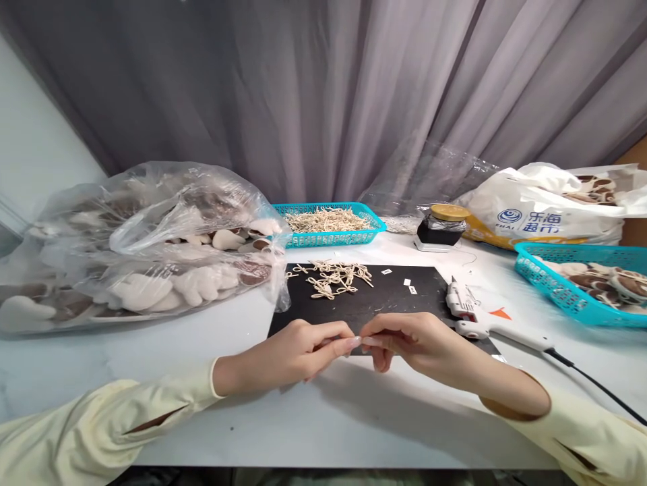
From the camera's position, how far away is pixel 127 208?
0.44 metres

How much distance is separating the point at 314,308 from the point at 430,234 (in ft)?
1.05

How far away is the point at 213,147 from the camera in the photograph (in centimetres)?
54.8

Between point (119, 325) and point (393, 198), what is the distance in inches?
25.35

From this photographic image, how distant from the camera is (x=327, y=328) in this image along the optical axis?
0.673 feet

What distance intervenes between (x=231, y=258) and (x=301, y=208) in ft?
1.04

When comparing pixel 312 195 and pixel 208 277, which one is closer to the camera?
pixel 208 277

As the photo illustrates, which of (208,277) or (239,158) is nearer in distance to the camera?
(208,277)

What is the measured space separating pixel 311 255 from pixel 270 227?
115 millimetres

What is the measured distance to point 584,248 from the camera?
420 mm

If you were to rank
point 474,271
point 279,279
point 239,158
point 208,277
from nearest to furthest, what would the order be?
1. point 208,277
2. point 279,279
3. point 474,271
4. point 239,158

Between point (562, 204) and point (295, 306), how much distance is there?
494 millimetres

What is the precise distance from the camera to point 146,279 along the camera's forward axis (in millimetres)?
289

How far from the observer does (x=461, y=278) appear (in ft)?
1.32

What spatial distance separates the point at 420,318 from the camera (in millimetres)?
192

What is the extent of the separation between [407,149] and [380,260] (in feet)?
1.18

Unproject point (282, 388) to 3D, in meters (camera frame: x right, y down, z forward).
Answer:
(-0.043, 0.204, 0.226)

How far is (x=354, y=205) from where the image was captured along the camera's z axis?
60.9cm

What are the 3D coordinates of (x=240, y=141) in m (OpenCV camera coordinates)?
(-0.203, -0.330, 0.533)

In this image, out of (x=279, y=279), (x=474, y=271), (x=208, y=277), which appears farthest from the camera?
(x=474, y=271)

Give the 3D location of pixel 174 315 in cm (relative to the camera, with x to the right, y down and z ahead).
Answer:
(-20.4, 13.1, 29.7)

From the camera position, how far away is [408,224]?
58.4 centimetres
